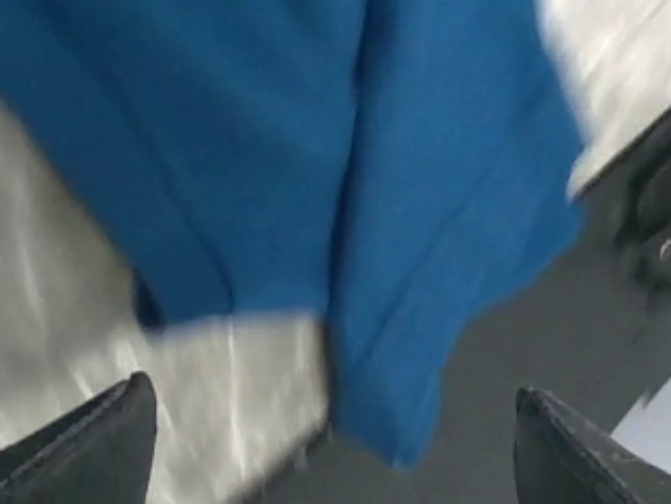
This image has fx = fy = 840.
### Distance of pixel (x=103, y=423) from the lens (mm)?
around 122mm

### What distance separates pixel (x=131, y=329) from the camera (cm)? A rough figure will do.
around 22cm

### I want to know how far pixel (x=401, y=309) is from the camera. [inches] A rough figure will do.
around 10in

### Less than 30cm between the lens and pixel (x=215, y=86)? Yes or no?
yes

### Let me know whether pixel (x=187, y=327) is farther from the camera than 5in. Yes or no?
yes

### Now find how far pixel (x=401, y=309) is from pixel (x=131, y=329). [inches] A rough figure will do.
around 3in

